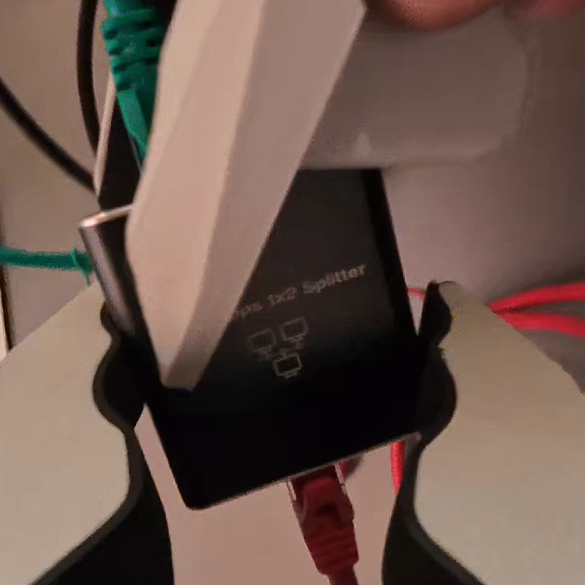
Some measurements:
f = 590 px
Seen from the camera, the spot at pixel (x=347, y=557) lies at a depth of 0.12 m.
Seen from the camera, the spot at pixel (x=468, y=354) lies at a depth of 0.10 m.
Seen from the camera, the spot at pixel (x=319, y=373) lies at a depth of 0.11 m.
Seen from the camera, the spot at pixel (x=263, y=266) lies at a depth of 0.10 m.
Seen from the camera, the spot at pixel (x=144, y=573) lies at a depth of 0.07 m.
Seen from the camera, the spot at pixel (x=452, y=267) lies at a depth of 0.23 m.
